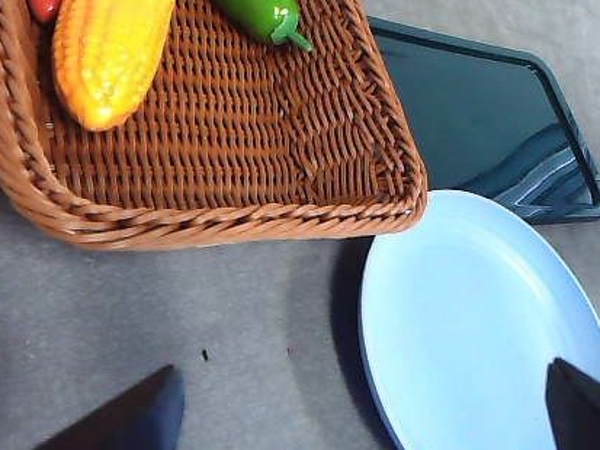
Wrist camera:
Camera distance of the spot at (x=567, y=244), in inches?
19.6 inches
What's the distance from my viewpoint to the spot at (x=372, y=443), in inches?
13.0 inches
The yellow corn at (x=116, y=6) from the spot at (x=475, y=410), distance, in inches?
11.0 inches
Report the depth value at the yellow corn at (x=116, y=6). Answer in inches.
11.6 inches
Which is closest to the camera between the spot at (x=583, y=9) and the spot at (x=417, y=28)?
the spot at (x=417, y=28)
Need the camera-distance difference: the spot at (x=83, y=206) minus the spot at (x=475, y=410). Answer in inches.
-5.4 inches
